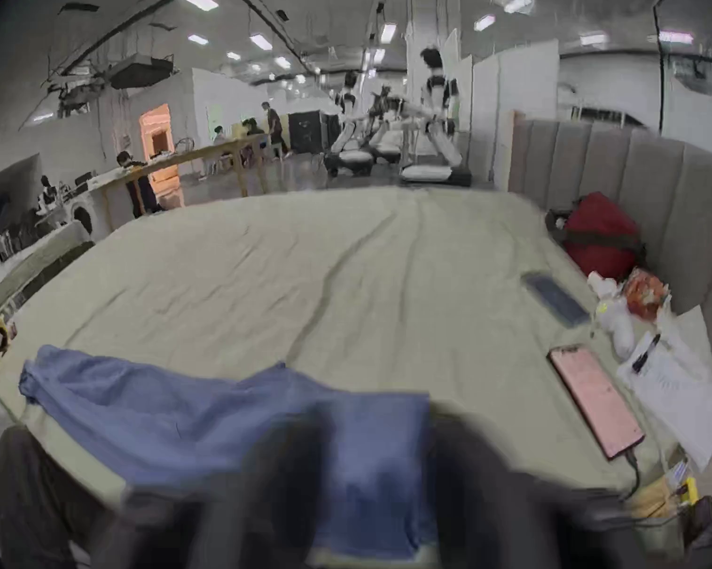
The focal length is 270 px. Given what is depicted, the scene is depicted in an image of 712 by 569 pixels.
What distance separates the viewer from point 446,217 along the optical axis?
28.59 inches

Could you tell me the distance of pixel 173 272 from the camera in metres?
0.537

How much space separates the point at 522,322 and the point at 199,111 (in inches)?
313.69

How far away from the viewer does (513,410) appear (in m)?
0.226

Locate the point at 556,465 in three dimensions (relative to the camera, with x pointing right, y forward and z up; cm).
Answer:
(18.5, 16.3, -17.0)

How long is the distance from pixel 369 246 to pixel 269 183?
167.90 inches

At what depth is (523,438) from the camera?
0.643 ft

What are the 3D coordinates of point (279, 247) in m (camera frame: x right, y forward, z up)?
(-0.176, 0.597, 0.086)

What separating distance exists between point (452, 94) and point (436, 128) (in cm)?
37.5

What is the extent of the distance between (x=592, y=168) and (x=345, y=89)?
3.692 m

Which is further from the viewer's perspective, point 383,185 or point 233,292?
point 383,185

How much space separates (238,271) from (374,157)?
14.294 feet

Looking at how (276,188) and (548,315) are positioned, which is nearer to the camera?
(548,315)

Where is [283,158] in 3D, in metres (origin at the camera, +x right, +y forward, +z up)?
(-1.979, 6.535, 3.379)

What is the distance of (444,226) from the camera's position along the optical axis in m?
0.661

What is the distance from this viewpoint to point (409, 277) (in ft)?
1.486

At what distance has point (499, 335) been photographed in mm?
320

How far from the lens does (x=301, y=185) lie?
12.133 feet

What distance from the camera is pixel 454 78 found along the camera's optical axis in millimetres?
1836

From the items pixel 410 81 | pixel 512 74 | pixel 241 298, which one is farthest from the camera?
pixel 410 81

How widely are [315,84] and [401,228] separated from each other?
8192 millimetres

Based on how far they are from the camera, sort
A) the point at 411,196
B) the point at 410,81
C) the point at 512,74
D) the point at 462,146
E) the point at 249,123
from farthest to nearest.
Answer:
the point at 249,123 → the point at 410,81 → the point at 462,146 → the point at 512,74 → the point at 411,196

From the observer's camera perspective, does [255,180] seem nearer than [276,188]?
No
